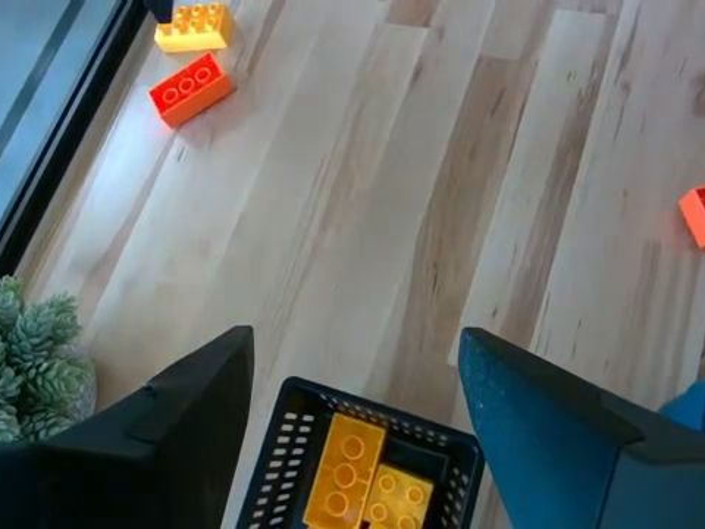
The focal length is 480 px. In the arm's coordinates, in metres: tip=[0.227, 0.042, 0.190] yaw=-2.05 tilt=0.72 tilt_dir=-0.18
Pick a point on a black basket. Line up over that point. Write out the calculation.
Black basket: at (417, 448)
Spot straight below the gripper: (421, 403)
Error right in the picture ≈ -0.004 m
Error up in the picture ≈ -0.027 m
Picture right, in the arm's axes = (cos(yaw), sin(yaw)) = (cos(-2.05), sin(-2.05)) = (-0.461, -0.887)
Picture up, in the arm's axes = (-sin(yaw), cos(yaw)) = (0.887, -0.461)
Move = error right × picture right + error up × picture up = -0.004 × (-0.461, -0.887) + (-0.027) × (0.887, -0.461) = (-0.022, 0.016) m
New position = tip + move = (0.227, 0.042) + (-0.022, 0.016) = (0.205, 0.058) m
Length of the move = √((-0.022)² + 0.016²) = 0.027 m
Lined up before the move (within 0.02 m)? 0.027 ≥ 0.02, so no
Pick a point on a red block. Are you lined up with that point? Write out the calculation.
Red block: at (199, 85)
Spot straight below the gripper: (421, 403)
Error right in the picture ≈ -0.166 m
Error up in the picture ≈ 0.257 m
Picture right, in the arm's axes = (cos(yaw), sin(yaw)) = (cos(-2.05), sin(-2.05)) = (-0.461, -0.887)
Picture up, in the arm's axes = (-sin(yaw), cos(yaw)) = (0.887, -0.461)
Move = error right × picture right + error up × picture up = -0.166 × (-0.461, -0.887) + 0.257 × (0.887, -0.461) = (0.304, 0.029) m
New position = tip + move = (0.227, 0.042) + (0.304, 0.029) = (0.531, 0.071) m
Length of the move = √(0.304² + 0.029²) = 0.305 m
Lined up (within 0.02 m)? 0.305 ≥ 0.02, so no
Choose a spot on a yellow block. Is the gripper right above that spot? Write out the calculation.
Yellow block: at (199, 30)
Spot straight below the gripper: (421, 403)
Error right in the picture ≈ -0.169 m
Error up in the picture ≈ 0.314 m
Picture right, in the arm's axes = (cos(yaw), sin(yaw)) = (cos(-2.05), sin(-2.05)) = (-0.461, -0.887)
Picture up, in the arm's axes = (-sin(yaw), cos(yaw)) = (0.887, -0.461)
Move = error right × picture right + error up × picture up = -0.169 × (-0.461, -0.887) + 0.314 × (0.887, -0.461) = (0.356, 0.005) m
New position = tip + move = (0.227, 0.042) + (0.356, 0.005) = (0.583, 0.047) m
Length of the move = √(0.356² + 0.005²) = 0.356 m
Lined up (within 0.02 m)? 0.356 ≥ 0.02, so no
